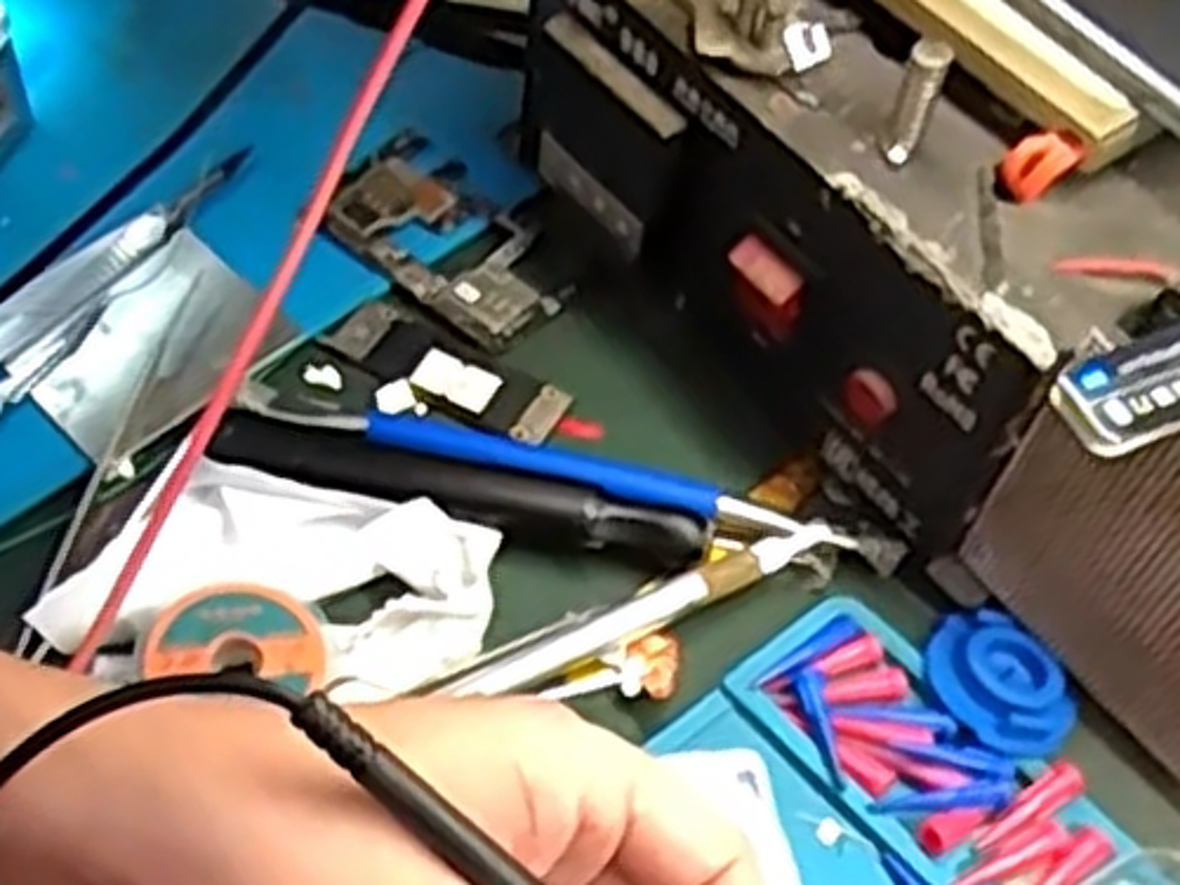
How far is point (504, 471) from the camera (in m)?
0.377
